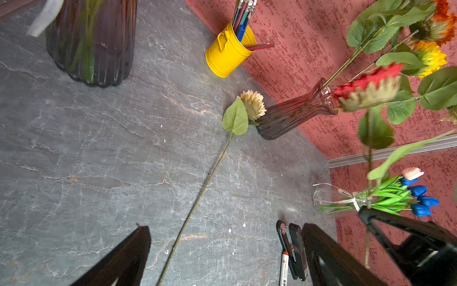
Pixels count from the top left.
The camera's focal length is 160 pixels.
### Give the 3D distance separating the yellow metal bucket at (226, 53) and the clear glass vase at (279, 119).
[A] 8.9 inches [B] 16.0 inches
[A]

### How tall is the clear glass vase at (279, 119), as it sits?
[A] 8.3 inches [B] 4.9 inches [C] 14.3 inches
[A]

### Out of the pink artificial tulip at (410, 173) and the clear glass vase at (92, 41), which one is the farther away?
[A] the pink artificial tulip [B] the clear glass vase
[A]

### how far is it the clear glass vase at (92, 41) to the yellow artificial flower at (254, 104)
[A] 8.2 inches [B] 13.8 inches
[B]

